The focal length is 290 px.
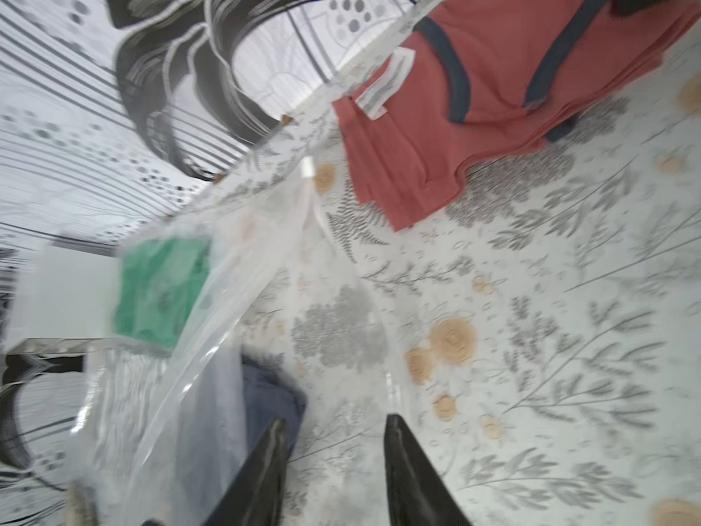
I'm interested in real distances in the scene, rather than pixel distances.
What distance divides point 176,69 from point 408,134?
0.32 meters

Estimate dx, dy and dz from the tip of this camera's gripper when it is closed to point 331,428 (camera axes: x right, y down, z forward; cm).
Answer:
(-1.7, 11.6, 22.4)

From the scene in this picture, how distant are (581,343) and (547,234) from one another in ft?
0.27

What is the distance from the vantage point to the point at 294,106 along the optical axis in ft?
1.52

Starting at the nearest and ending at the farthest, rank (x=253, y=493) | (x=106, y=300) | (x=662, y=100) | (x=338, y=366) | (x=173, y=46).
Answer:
(x=253, y=493), (x=662, y=100), (x=338, y=366), (x=173, y=46), (x=106, y=300)

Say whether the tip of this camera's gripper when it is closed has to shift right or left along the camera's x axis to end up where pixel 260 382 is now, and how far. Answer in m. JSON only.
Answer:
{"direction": "left", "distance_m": 0.106}

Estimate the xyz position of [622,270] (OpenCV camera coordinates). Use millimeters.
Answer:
(195, 5, 223)

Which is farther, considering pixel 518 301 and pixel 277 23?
pixel 277 23

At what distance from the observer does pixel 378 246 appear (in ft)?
1.07

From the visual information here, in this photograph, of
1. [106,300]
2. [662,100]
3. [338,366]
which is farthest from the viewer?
[106,300]

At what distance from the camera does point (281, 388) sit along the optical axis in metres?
0.34

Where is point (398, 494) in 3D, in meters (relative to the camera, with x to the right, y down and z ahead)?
(0.012, 0.057, 0.079)

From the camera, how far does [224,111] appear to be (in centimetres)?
44.2

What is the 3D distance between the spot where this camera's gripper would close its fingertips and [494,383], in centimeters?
20.3

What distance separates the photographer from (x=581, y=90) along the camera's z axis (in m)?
0.23

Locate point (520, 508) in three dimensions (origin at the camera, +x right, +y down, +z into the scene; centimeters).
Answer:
(12.7, 17.2, 22.9)

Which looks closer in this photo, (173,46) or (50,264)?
(173,46)

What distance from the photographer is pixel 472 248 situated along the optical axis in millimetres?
278

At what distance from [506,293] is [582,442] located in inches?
4.23

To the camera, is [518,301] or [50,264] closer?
[518,301]

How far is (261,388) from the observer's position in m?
0.35

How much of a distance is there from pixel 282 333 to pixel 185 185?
0.37 m

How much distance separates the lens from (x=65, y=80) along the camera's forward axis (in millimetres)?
351

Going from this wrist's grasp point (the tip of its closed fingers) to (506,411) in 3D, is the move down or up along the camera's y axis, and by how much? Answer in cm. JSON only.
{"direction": "down", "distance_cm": 6.1}

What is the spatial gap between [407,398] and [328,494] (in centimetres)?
13.2

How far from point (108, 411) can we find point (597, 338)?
79.3cm

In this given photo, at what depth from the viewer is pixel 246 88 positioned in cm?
42.0
